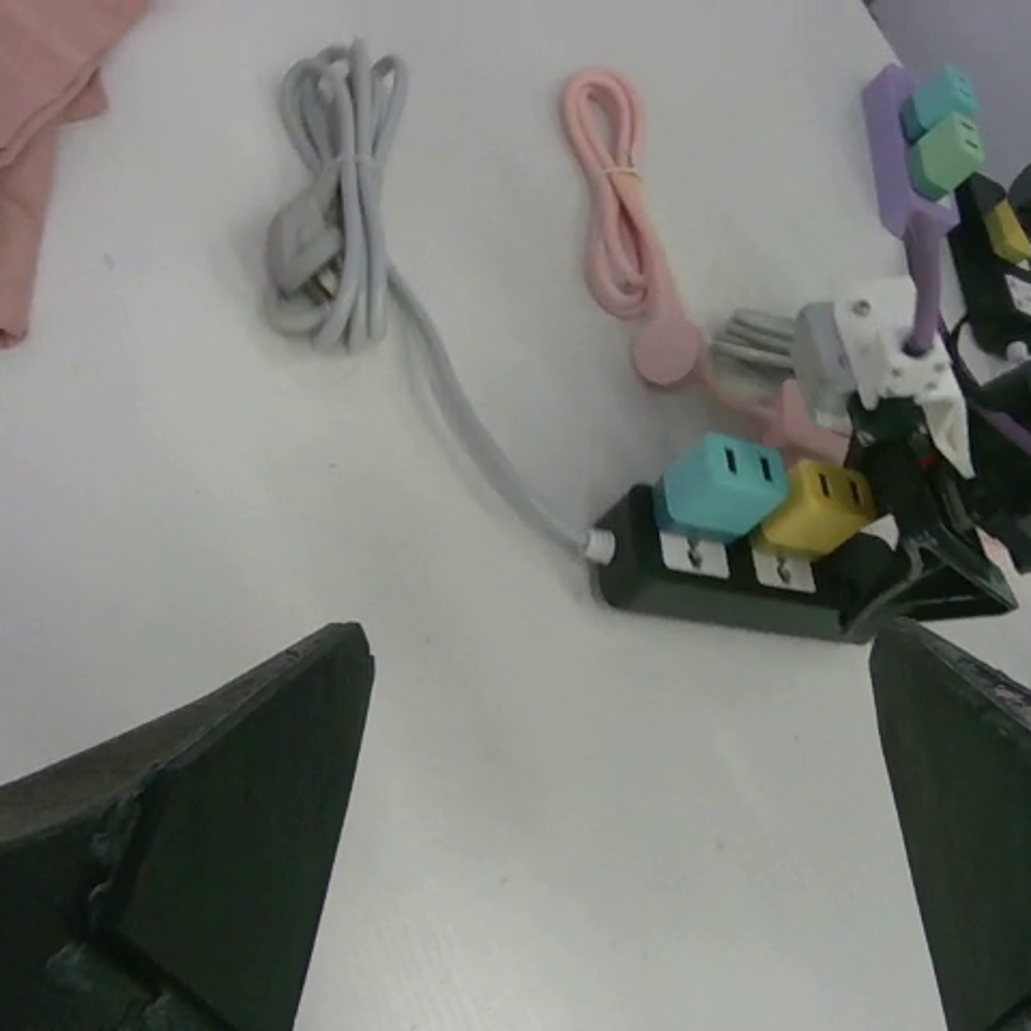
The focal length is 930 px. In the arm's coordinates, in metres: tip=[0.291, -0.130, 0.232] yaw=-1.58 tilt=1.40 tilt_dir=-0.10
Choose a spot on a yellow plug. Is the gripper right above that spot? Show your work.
Yellow plug: pixel (828, 510)
Where the gripper would land: (327, 846)
Gap right in the picture ≈ 0.172 m
Gap up in the picture ≈ 0.137 m
Picture right, in the arm's axes = (cos(yaw), sin(yaw)) = (cos(-1.58), sin(-1.58)) = (-0.009, -1.000)
Picture up, in the arm's axes = (-sin(yaw), cos(yaw)) = (1.000, -0.009)
Move = gap right * picture right + gap up * picture up = 0.172 * (-0.009, -1.000) + 0.137 * (1.000, -0.009) = (0.135, -0.173) m
Target = tip + move = (0.291, -0.130) + (0.135, -0.173) = (0.426, -0.303) m
Length of the move = sqrt(0.135^2 + (-0.173)^2) = 0.219 m
Lined up (within 0.02 m)? 0.219 >= 0.02, so no
